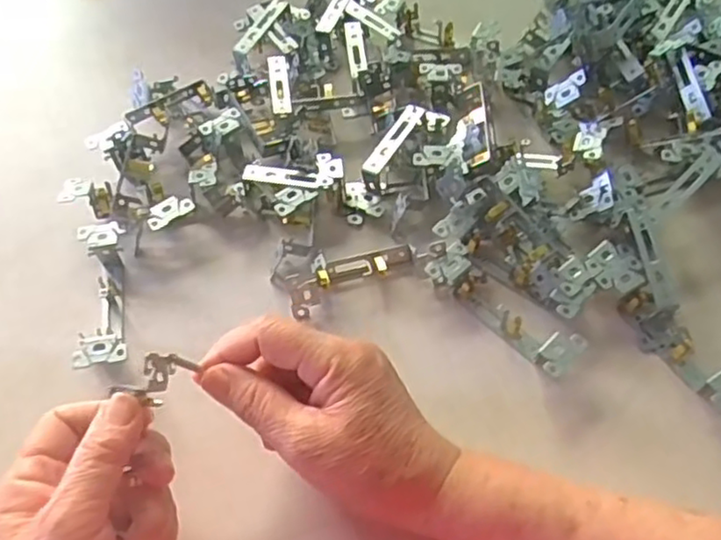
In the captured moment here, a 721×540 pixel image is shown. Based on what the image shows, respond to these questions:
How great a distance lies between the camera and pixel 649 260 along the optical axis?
42.1 cm

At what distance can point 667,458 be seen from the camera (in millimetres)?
384

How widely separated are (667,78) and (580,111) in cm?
8.5

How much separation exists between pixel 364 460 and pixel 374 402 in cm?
2.7

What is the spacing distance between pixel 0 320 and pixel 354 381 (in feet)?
0.869

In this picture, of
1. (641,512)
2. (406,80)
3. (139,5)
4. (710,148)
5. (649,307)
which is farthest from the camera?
(139,5)

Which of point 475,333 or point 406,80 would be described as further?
point 406,80

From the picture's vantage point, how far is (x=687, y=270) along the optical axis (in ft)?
1.485

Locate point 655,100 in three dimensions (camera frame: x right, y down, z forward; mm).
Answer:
(229, -132, 520)

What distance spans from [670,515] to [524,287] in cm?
17.0

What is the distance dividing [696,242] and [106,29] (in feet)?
1.705

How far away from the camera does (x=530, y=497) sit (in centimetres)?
31.4

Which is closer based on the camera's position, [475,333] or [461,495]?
[461,495]

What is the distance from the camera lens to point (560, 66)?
0.550 meters

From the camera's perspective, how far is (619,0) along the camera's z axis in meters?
0.536

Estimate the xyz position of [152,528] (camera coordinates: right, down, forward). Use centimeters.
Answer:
(-10.0, 12.3, 32.1)

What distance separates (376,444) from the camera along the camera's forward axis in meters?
0.315

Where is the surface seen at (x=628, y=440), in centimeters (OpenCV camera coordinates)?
(15.5, 9.9, 38.9)

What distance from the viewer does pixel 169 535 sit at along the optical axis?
0.334 m

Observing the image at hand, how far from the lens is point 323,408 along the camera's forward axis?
33.0 centimetres

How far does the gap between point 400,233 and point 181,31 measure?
0.950 ft

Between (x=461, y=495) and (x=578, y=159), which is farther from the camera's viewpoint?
(x=578, y=159)

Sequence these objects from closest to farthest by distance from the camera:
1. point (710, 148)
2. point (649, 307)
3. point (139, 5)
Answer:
point (649, 307), point (710, 148), point (139, 5)
